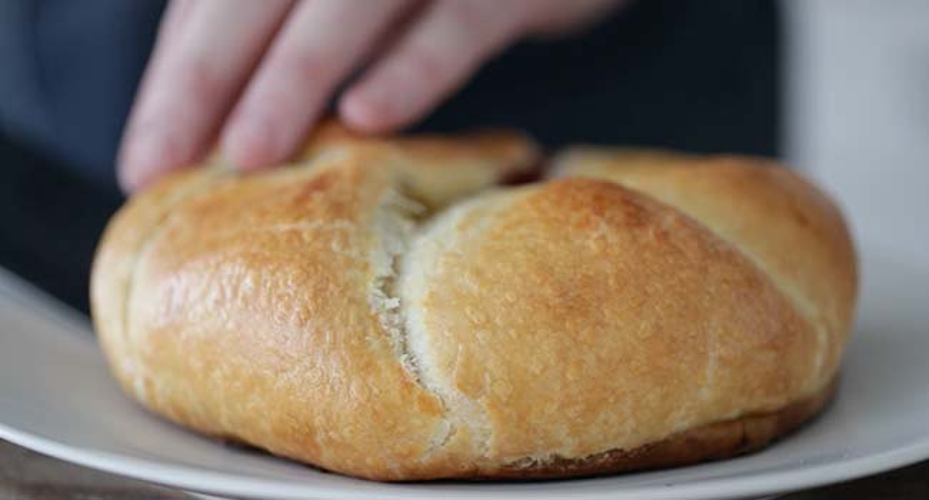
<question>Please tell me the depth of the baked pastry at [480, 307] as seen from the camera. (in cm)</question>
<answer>35.5cm</answer>
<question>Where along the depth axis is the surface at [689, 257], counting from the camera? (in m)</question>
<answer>0.368m</answer>
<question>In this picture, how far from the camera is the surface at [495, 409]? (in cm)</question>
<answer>34.7cm</answer>
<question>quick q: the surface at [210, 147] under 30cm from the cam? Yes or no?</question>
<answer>No</answer>
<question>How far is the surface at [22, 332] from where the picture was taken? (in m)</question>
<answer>0.431m</answer>
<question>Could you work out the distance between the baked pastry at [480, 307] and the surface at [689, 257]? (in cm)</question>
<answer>4.6cm</answer>
